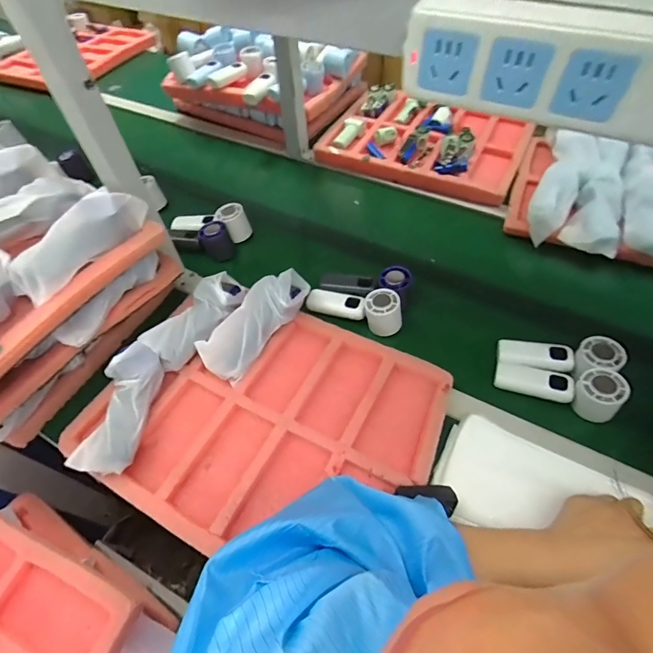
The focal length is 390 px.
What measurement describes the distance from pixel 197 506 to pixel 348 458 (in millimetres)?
194

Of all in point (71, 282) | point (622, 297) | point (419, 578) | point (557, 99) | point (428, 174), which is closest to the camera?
point (557, 99)

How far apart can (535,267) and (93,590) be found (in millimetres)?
822

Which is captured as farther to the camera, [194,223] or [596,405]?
[194,223]

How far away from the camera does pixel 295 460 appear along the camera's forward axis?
1.622 feet

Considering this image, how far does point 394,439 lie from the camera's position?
0.50 m

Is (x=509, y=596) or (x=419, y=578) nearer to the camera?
(x=419, y=578)

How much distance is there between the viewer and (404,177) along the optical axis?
0.81m

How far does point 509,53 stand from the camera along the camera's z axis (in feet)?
0.74

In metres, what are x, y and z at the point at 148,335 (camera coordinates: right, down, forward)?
(-0.248, 0.013, 0.543)

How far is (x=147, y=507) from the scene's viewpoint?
1.492 ft

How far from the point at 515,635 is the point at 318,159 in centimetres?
88.0

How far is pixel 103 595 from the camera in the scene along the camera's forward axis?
0.45m

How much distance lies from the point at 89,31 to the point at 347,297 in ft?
4.67

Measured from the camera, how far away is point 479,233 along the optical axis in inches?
29.81

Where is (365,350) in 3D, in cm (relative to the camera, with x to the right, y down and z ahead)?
(5.8, 3.6, 57.2)

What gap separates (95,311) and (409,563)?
478 mm

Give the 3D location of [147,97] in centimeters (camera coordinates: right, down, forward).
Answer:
(-52.9, -67.6, 115.0)

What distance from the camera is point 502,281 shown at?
75.1 centimetres

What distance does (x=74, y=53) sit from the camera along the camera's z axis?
1.431ft

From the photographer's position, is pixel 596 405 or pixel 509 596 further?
pixel 596 405

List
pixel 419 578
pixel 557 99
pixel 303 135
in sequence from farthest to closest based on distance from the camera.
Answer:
pixel 303 135
pixel 419 578
pixel 557 99

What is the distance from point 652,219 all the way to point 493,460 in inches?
18.04
